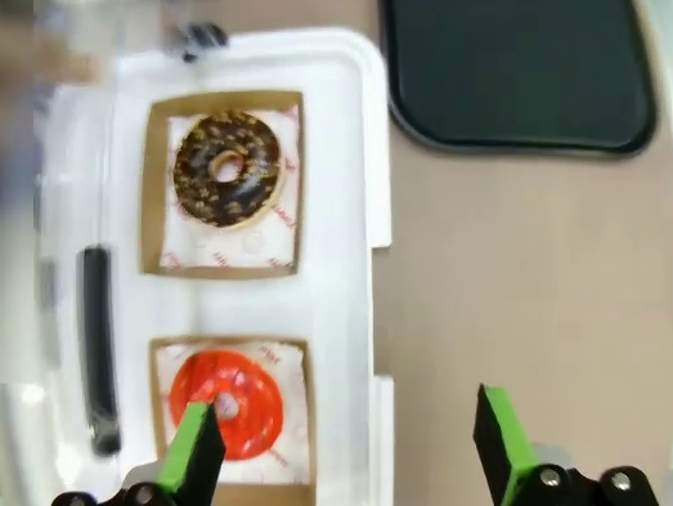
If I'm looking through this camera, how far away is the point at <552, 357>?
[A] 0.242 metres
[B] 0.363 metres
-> [B]
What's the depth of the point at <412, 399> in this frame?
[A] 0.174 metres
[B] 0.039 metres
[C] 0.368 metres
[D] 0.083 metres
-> [C]
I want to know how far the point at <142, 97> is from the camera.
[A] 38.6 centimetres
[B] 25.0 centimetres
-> [A]
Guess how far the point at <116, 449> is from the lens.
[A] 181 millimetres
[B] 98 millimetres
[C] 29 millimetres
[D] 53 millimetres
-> [A]
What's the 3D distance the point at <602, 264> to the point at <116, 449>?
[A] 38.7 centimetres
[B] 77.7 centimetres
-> [A]
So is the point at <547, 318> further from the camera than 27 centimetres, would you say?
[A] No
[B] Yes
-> [B]
